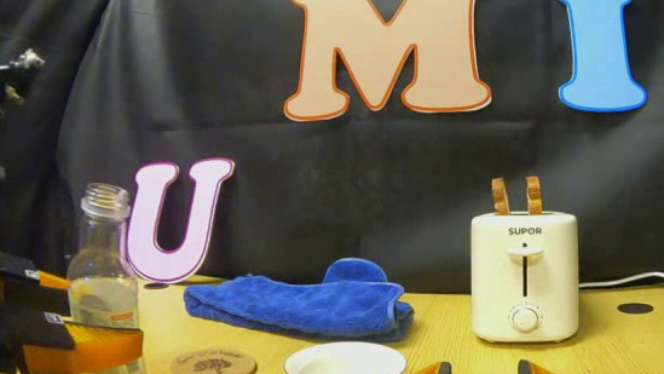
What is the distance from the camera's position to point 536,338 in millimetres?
362

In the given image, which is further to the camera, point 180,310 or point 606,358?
point 180,310

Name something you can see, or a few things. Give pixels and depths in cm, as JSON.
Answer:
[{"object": "coaster", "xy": [213, 367], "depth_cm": 36.7}, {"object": "open teacup", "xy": [345, 372], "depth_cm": 26.6}]

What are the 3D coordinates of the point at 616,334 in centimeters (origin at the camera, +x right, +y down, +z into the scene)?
(32.1, 20.8, 33.7)

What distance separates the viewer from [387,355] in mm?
274

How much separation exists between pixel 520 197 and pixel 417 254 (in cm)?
22.5

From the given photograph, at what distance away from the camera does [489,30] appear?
61.5 cm

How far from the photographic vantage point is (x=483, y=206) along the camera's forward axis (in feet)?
2.112

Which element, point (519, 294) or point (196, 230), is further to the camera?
point (196, 230)

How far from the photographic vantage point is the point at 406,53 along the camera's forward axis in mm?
670

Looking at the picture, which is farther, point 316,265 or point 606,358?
point 316,265

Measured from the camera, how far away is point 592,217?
1.754 ft

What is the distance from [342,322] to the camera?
0.438m

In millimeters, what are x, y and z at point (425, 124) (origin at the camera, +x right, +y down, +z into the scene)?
(161, -127, 665)

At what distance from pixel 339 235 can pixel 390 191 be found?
14.1 centimetres

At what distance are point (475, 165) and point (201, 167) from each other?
58.6 centimetres

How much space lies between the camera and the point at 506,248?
387 mm

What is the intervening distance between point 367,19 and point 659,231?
2.321ft
